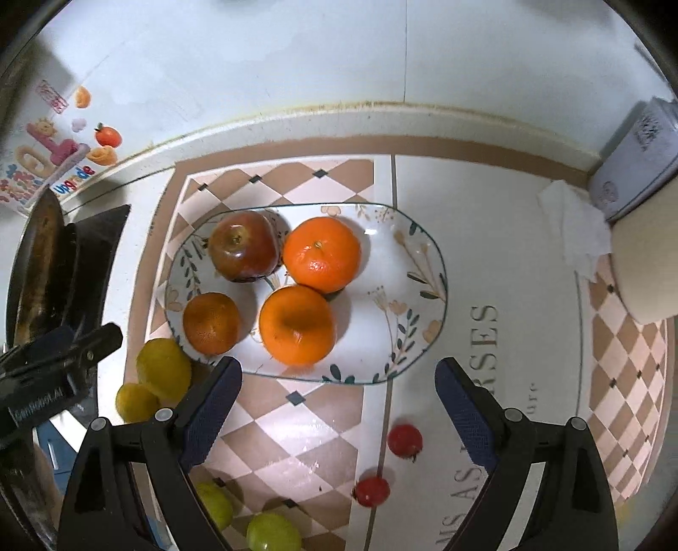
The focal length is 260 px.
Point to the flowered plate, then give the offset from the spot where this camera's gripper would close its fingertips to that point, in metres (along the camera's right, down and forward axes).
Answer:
(407, 254), offset (0.061, -0.066, 0.098)

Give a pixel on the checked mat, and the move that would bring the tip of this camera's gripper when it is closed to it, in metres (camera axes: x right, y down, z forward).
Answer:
(270,441), offset (-0.065, 0.109, 0.084)

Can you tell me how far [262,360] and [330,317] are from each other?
0.078 metres

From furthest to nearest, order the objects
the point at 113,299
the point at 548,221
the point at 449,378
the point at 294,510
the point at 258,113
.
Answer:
the point at 113,299
the point at 258,113
the point at 548,221
the point at 294,510
the point at 449,378

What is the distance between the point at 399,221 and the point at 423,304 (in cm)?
7.5

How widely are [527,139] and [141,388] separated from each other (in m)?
0.553

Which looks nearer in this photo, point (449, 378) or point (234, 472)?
point (449, 378)

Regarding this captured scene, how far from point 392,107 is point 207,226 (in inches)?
9.65

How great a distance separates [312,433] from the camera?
0.692 ft

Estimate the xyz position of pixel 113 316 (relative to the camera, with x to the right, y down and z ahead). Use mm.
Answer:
(-330, 42, 278)

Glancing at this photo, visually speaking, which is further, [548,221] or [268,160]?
[268,160]

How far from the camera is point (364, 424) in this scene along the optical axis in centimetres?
20.7

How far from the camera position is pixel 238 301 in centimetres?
24.5

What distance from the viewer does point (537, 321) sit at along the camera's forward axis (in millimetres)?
205

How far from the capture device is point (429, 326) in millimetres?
199

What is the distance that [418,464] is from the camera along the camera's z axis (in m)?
0.190

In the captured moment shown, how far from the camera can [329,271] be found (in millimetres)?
196

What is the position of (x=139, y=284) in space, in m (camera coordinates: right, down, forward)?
(-0.269, -0.004, 0.280)

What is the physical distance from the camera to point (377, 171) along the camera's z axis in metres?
0.269

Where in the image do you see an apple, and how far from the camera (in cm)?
(243, 246), 19.8 cm
